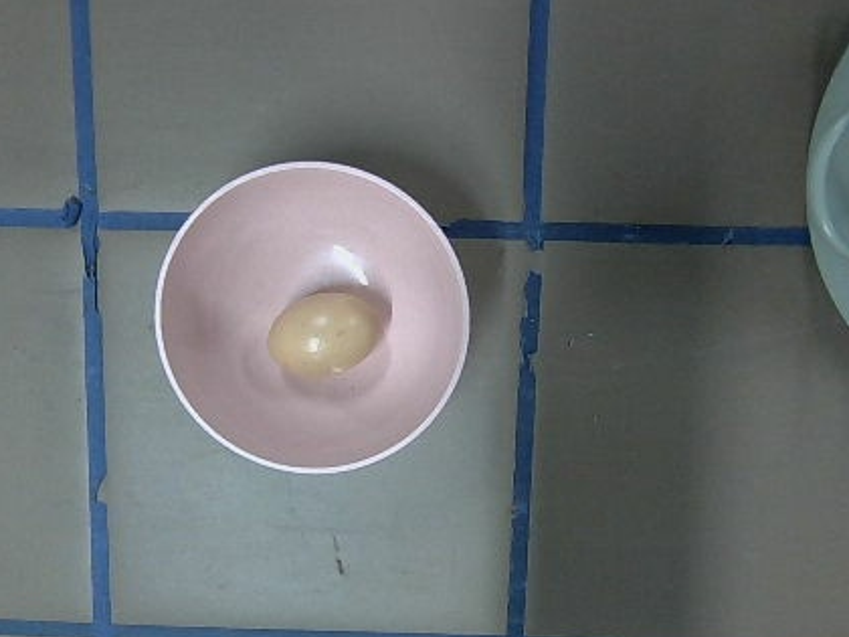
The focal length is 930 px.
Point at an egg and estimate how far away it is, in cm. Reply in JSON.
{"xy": [328, 334], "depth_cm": 47.0}
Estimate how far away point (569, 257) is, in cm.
50.1
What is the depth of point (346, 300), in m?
0.478
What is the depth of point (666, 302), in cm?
50.4
